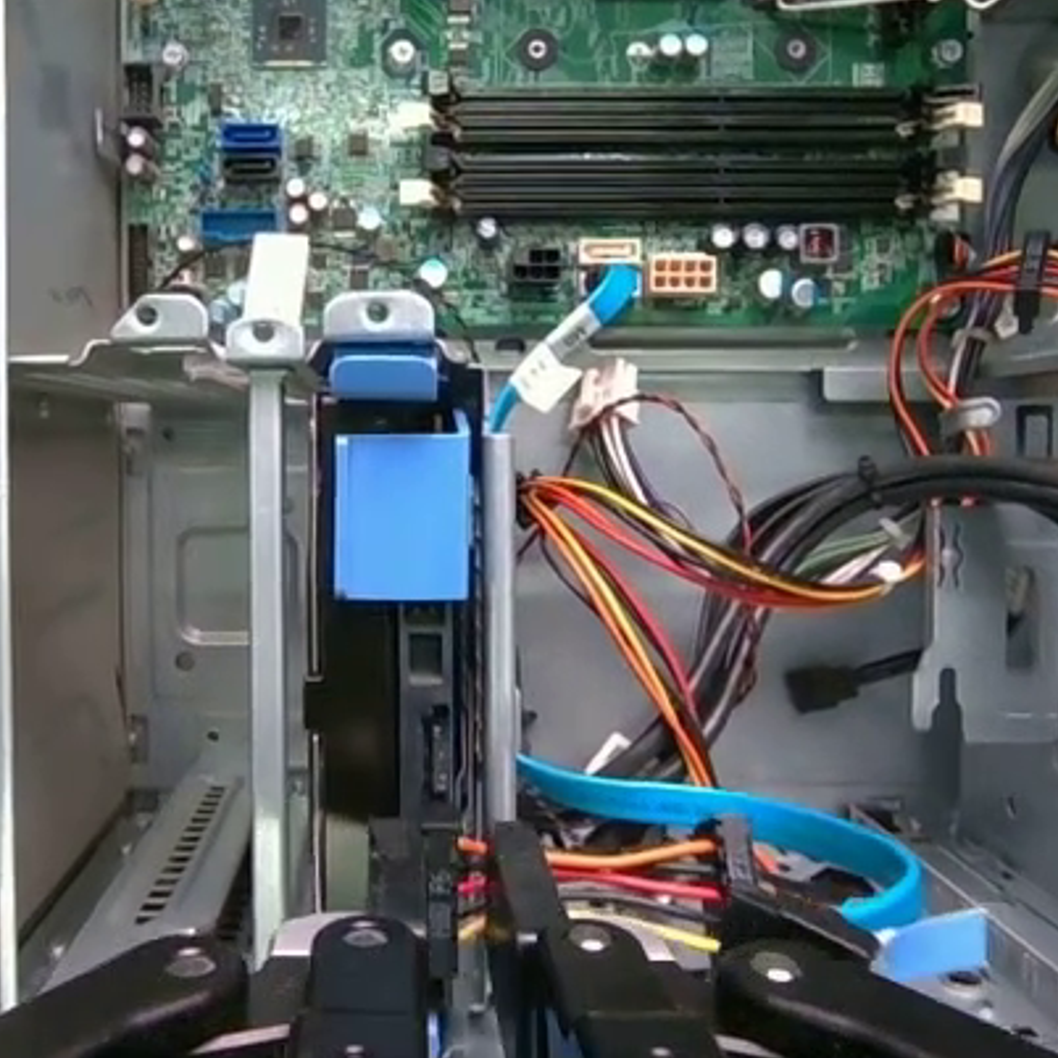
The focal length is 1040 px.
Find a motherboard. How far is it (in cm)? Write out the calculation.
Position in the image: (490, 59)
Edge pixels: (125, 78), (961, 78)
Span in pixels = 961 − 125 = 836 px
Actual span ≈ 24.0 cm
Depth = focal length × actual span / span in pixels = 1040 × 24.0 / 836 = 29.9 cm
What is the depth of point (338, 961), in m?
0.105
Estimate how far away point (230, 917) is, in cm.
21.9
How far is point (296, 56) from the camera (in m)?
0.300
